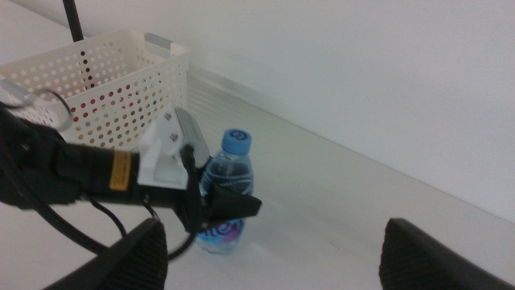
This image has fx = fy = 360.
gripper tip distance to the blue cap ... 268 mm
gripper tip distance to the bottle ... 279 mm
